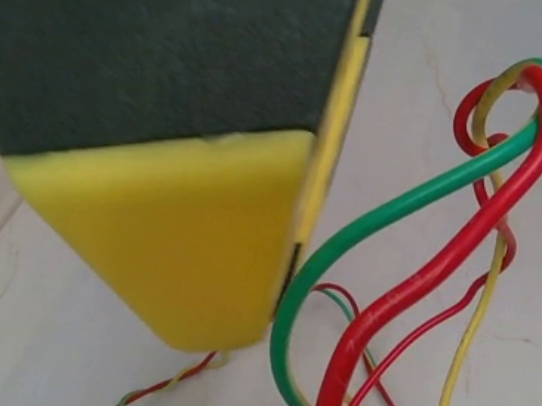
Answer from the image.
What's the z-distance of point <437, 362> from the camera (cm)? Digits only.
32.2
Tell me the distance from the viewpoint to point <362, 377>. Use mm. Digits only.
335
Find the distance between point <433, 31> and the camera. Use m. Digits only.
0.514
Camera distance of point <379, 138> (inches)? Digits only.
18.0
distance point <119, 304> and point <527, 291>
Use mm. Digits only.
301
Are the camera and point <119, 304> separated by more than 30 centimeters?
yes
